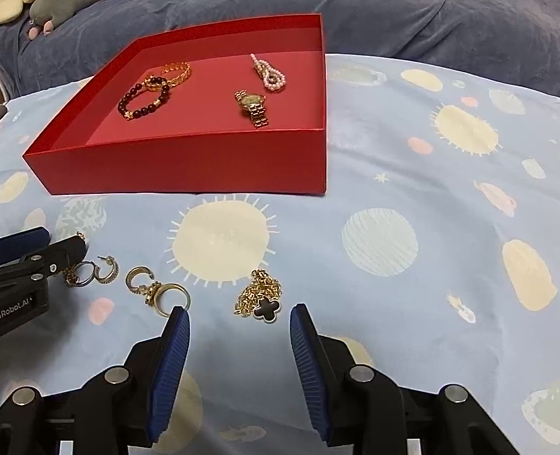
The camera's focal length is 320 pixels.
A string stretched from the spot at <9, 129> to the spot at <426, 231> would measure 54 centimeters.
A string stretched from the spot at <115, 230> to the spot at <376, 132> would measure 21 centimeters.
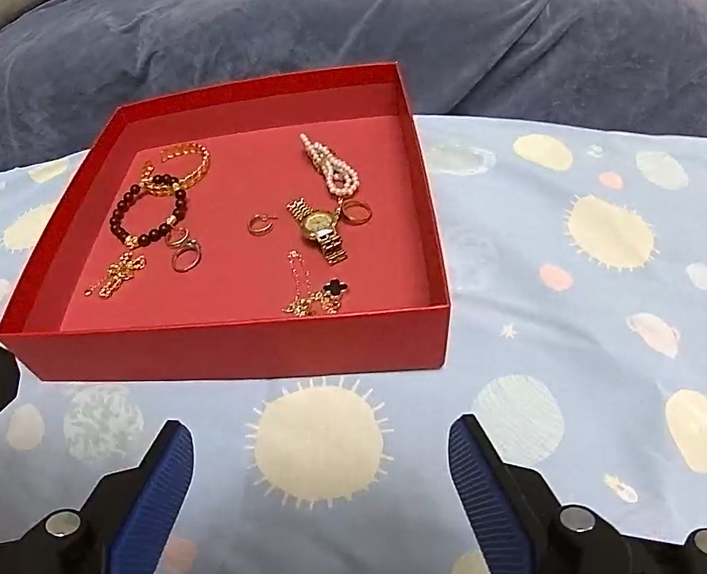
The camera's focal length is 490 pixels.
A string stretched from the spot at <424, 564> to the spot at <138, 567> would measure 14 centimeters.
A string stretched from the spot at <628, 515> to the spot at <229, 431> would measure 20 centimeters.
